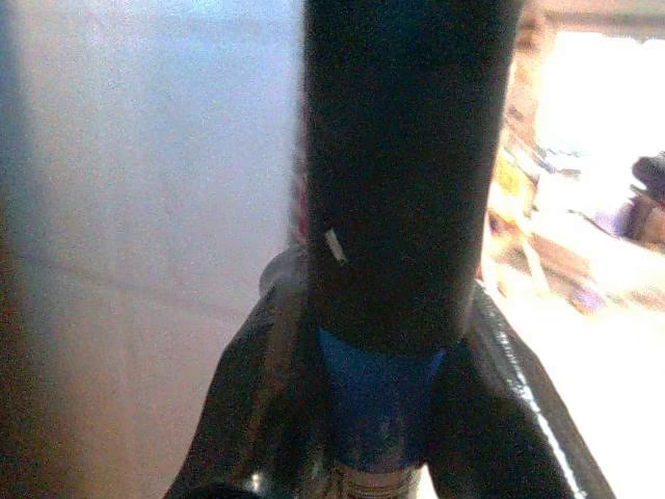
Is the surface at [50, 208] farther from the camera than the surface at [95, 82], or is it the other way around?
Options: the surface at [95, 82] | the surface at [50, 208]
the surface at [50, 208]
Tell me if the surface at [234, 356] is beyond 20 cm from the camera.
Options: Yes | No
No
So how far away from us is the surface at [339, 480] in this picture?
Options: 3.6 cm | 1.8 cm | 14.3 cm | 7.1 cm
7.1 cm
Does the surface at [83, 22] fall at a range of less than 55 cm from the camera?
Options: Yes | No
Yes
